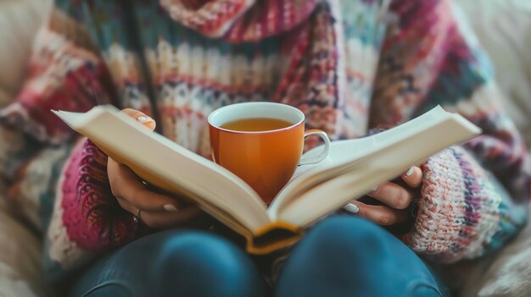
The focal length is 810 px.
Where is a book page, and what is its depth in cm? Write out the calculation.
Pixel: (170, 165)
Edge pixels: (55, 112), (269, 219)
Span in pixels = √((269 − 55)² + (219 − 112)²) = 239 px
Physical span ≈ 18.2 cm
Distance from the camera = focal length × physical span ÷ span in pixels = 810 × 18.2 ÷ 239 = 61.7 cm
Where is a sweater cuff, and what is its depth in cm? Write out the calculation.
Pixel: (86, 212)
Edge pixels: (80, 265), (93, 145)
Span in pixels = √((93 − 80)² + (265 − 145)²) = 121 px
Physical span ≈ 10.9 cm
Distance from the camera = focal length × physical span ÷ span in pixels = 810 × 10.9 ÷ 121 = 73.0 cm
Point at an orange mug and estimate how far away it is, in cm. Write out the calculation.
Pixel: (262, 145)
Edge pixels: (209, 131), (323, 159)
Span in pixels = √((323 − 209)² + (159 − 131)²) = 117 px
Physical span ≈ 9.6 cm
Distance from the camera = focal length × physical span ÷ span in pixels = 810 × 9.6 ÷ 117 = 66.5 cm
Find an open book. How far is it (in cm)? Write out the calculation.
Pixel: (297, 194)
Edge pixels: (56, 112), (477, 133)
Span in pixels = √((477 − 56)² + (133 − 112)²) = 422 px
Physical span ≈ 32.3 cm
Distance from the camera = focal length × physical span ÷ span in pixels = 810 × 32.3 ÷ 422 = 62.0 cm
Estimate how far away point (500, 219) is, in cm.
78.1
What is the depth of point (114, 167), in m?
0.689
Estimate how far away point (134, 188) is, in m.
0.675
